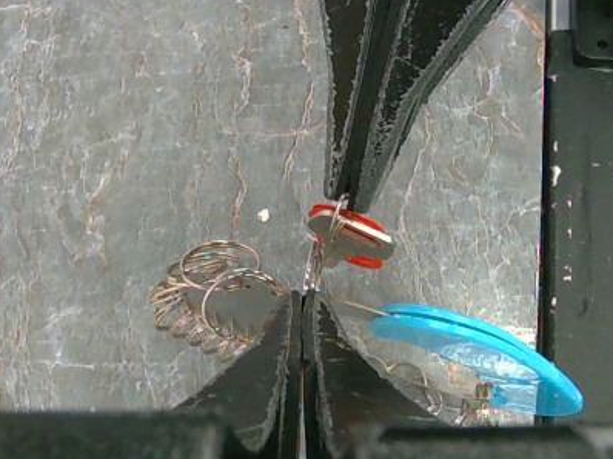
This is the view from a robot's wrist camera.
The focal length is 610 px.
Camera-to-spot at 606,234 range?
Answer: About 0.31 metres
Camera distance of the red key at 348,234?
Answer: About 0.15 metres
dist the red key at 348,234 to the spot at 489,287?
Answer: About 0.18 metres
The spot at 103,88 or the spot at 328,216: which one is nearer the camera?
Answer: The spot at 328,216
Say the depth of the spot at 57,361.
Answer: About 0.32 metres
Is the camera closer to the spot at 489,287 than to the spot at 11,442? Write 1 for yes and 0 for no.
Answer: 0
